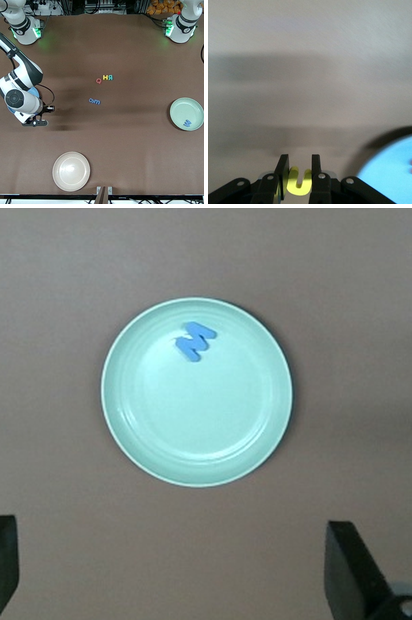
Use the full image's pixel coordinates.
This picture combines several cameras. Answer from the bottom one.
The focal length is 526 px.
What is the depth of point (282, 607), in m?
0.58
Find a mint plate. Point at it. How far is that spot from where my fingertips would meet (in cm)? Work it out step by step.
Where the fingertips would meet: at (172, 546), depth ≈ 16.4 cm
Mint plate: at (198, 392), depth ≈ 56.3 cm
Ahead = object depth - fingertip depth = 56.3 - 16.4 = 39.9 cm
Right of the fingertips ≈ 0.2 cm
Down from the fingertips ≈ -1.5 cm
Total distance = √(ahead² + right² + down²) = √(39.9² + 0.2² + (-1.5)²) = 39.9 cm
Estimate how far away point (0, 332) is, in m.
0.59
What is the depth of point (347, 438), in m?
0.56
